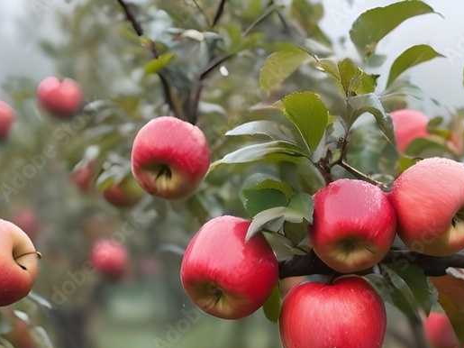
Query: From this vantage point, how far off is the red apple at (x=439, y=206)? (Unit: m) Roughly is fine.
Result: 0.73 meters
Query: From this vantage point, how far off is the ripe apple at (x=332, y=328)? (Unit: m) Roughly is fine.
Result: 0.73 meters
Query: From this vantage point, how far off is the spot at pixel (x=160, y=184)? (Unit: m) Roughly is fine.
Result: 0.91 meters
Query: From this vantage point, how far off is the spot at pixel (x=461, y=298)? (Unit: m) Roughly is fine.
Result: 0.84 meters
Query: From this vantage point, how far off is the spot at pixel (x=316, y=307)? (Unit: m) Roughly is fine.
Result: 0.74 meters
Query: From this vantage point, how far off is the spot at pixel (x=363, y=301)? (Unit: m) Roughly is fine.
Result: 0.75 meters
